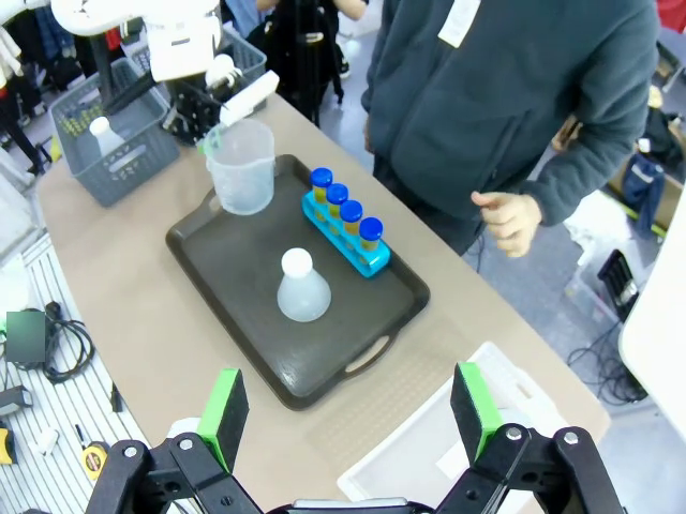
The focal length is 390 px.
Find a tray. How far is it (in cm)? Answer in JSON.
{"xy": [229, 254], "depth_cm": 65.1}
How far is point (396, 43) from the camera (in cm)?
57.6
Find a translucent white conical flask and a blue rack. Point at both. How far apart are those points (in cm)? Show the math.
Translucent white conical flask: pixel (303, 297), depth ≈ 54.8 cm
Blue rack: pixel (368, 262), depth ≈ 59.5 cm
Gap in the image plane ≈ 10.6 cm
Depth gap = 59.5 - 54.8 = 4.7 cm
Total distance = √(gap in the image plane² + depth gap²) = √(10.6² + 4.7²) = 11.6 cm
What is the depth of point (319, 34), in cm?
135.3
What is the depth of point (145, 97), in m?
0.759
